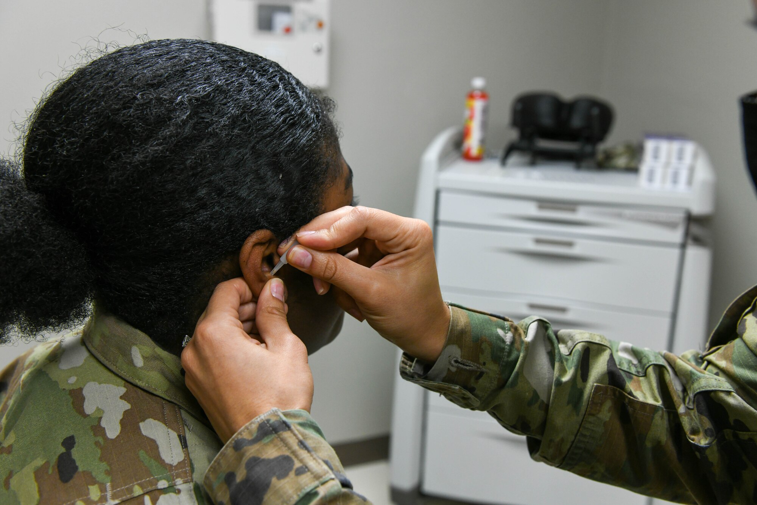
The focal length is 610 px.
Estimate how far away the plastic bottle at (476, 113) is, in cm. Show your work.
Opposite edges: (478, 76), (472, 160)
Real size ≈ 28.6 cm
Size in the image = √((478 - 472)² + (160 - 76)²) = 84 px
Depth = focal length · real size / size in the image = 610 · 28.6 / 84 = 207.7 cm
